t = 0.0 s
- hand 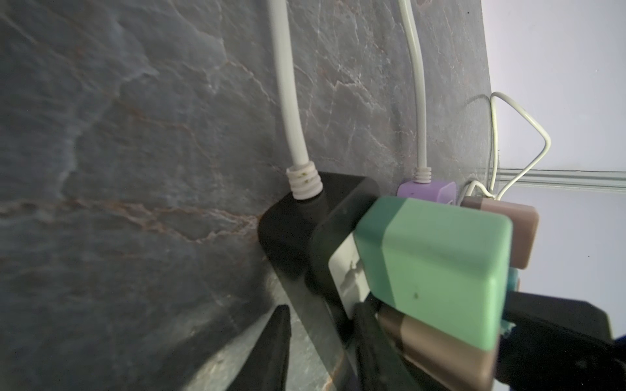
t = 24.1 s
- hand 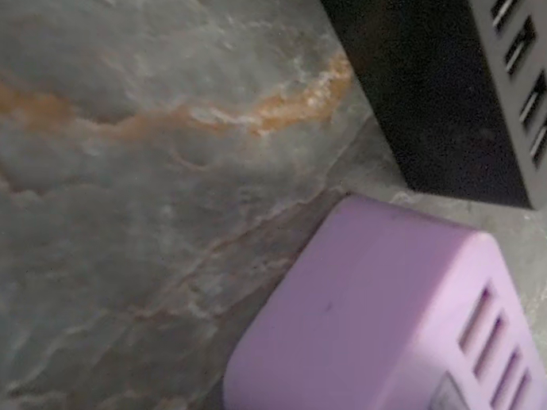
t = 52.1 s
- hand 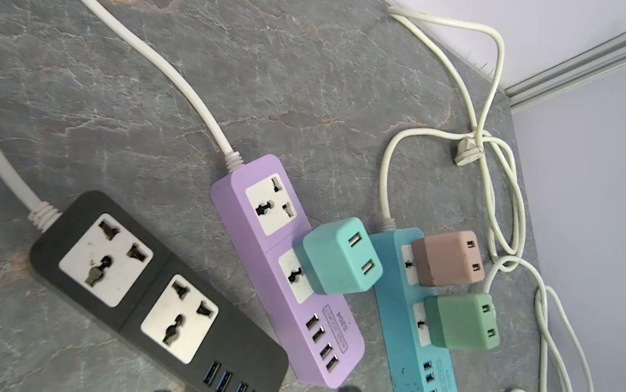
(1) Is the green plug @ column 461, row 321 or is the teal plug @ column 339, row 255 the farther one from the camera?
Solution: the green plug
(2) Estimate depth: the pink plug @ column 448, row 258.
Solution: around 0.316 m
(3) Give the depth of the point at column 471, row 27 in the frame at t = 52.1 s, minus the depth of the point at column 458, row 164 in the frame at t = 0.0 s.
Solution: 0.135 m
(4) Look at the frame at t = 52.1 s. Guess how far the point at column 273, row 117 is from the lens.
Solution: around 0.304 m
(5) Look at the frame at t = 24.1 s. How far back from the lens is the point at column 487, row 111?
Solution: around 0.095 m
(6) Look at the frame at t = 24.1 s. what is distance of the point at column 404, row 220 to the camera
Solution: around 0.100 m
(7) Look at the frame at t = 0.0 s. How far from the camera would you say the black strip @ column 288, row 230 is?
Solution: around 0.082 m
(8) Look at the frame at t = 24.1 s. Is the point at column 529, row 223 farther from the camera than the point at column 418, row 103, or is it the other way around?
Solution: the point at column 529, row 223
